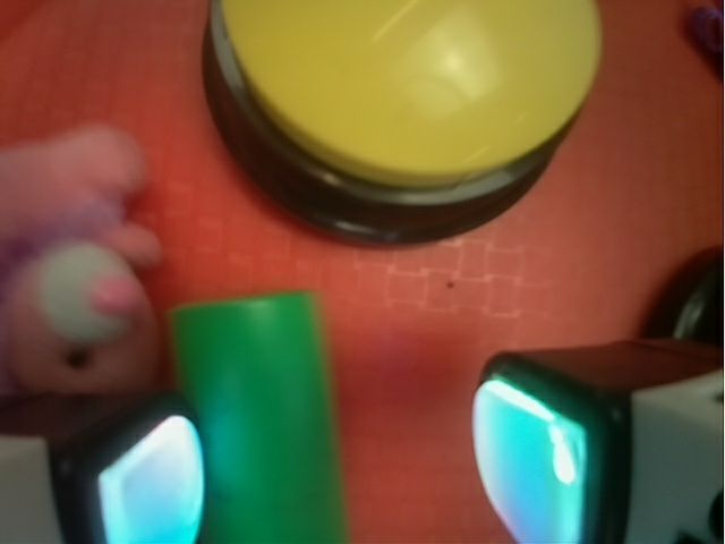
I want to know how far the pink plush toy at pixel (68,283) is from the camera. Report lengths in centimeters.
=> roughly 6.0 centimeters
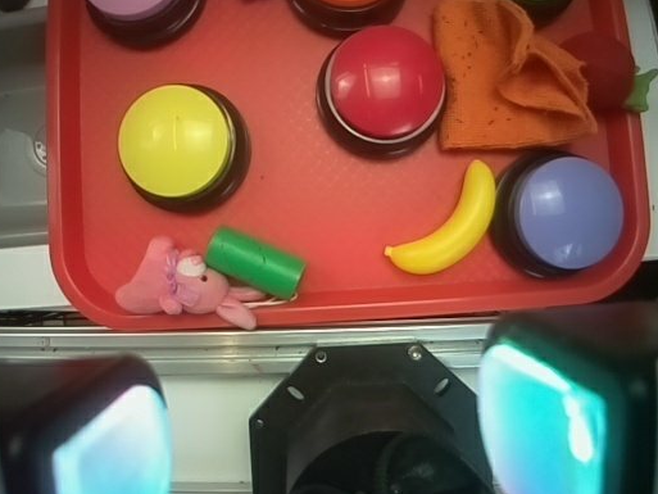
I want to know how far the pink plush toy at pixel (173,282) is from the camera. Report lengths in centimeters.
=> roughly 26.0 centimeters
